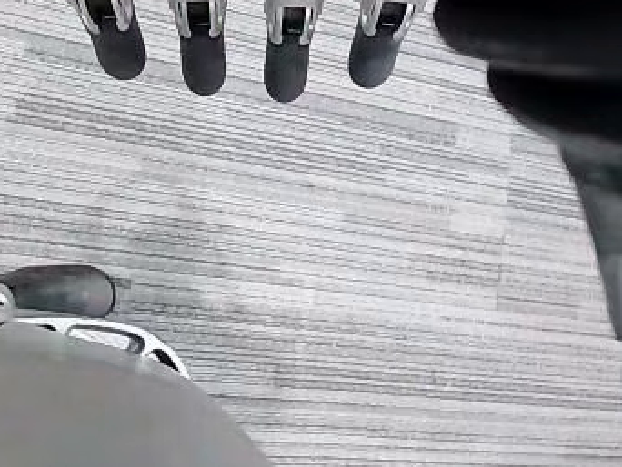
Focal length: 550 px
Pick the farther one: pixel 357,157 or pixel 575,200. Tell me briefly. Pixel 575,200, I'd say.
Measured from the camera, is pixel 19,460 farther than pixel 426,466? no
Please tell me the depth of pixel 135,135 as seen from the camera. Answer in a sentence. It's roughly 23 inches from the lens.
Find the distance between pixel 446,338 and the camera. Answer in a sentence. That's 28 inches.
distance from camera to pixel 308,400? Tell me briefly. 25 inches from the camera.
